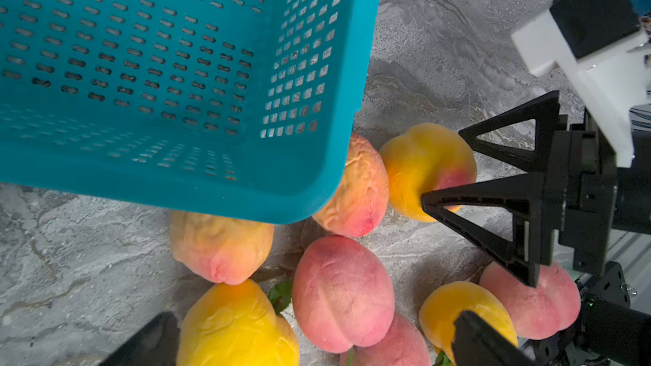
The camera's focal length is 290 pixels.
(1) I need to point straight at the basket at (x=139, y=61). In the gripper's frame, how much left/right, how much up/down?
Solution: Shift 128 mm left and 56 mm up.
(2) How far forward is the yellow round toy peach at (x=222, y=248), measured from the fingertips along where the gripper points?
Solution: That'd be 65 mm.
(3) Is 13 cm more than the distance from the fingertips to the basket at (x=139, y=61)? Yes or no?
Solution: No
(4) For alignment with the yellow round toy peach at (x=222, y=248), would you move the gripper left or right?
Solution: Left.
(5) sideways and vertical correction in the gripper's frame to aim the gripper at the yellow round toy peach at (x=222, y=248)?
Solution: It's 54 mm left and 26 mm down.
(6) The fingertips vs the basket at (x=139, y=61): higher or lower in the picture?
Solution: In the picture, the fingertips appear lower than the basket at (x=139, y=61).
